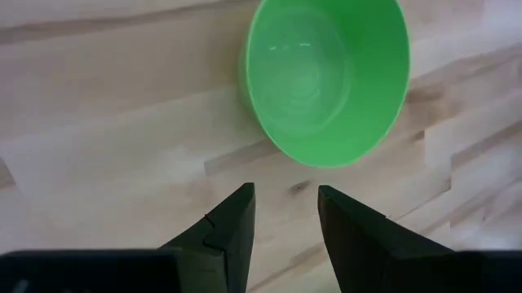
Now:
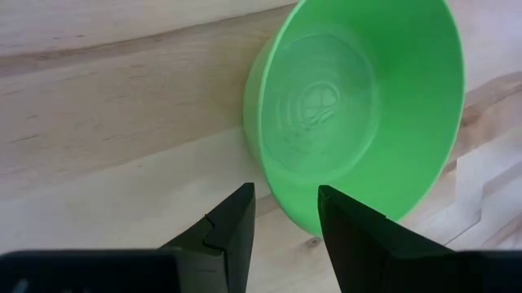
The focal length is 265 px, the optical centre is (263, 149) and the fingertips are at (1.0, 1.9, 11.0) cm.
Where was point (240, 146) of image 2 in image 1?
[234, 101]
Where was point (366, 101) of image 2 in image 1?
[339, 71]
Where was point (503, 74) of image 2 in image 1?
[463, 58]
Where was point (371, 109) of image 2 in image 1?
[343, 79]
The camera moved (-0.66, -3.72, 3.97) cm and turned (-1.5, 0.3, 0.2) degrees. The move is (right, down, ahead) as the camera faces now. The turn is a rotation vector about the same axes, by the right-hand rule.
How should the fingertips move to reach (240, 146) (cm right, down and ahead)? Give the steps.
Same point in image 1: (234, 101)
Lens distortion: small
Without the rotation = (234, 101) rotated by (1.5, -0.3, -0.2) degrees = (232, 94)
Shift in y = 94 - 146 = -52 px
Pixels from centre = 94 - 149 = -55 px
Depth = (focal length × move down - pixels from centre × move ahead) / shift = (265 × (-3.72) - (-55) × 3.97) / (-52) = (-985.8 - (-218.35)) / (-52) = -767.45 / (-52) = 14.8 cm
Right of the camera = (x - centre x) × depth / focal length = (240 - 263) × 14.8 / 265 = -1.3 cm
Down from the camera = (y - centre y) × depth / focal length = (146 - 149) × 14.8 / 265 = -0.2 cm
From the fingertips = (right, down, depth) - fingertips = (-1.3, -0.2, 14.8) - (1.0, 1.9, 11.0) = (-2.3, -2.1, 3.8) cm
Is that point where the fingertips would close? no
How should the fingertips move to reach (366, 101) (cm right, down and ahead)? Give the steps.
Same point in image 1: (339, 71)
Lens distortion: small
Without the rotation = (339, 71) rotated by (1.5, -0.3, -0.2) degrees = (338, 63)
Shift in y = 63 - 101 = -38 px
Pixels from centre = 63 - 149 = -86 px
Depth = (focal length × move down - pixels from centre × move ahead) / shift = (265 × (-3.72) - (-86) × 3.97) / (-38) = (-985.8 - (-341.42)) / (-38) = -644.38 / (-38) = 17.0 cm
Right of the camera = (x - centre x) × depth / focal length = (366 - 263) × 17.0 / 265 = 6.6 cm
Down from the camera = (y - centre y) × depth / focal length = (101 - 149) × 17.0 / 265 = -3.1 cm
From the fingertips = (right, down, depth) - fingertips = (6.6, -3.1, 17.0) - (1.0, 1.9, 11.0) = (5.6, -5.0, 6.0) cm
Is that point where the fingertips would close? no
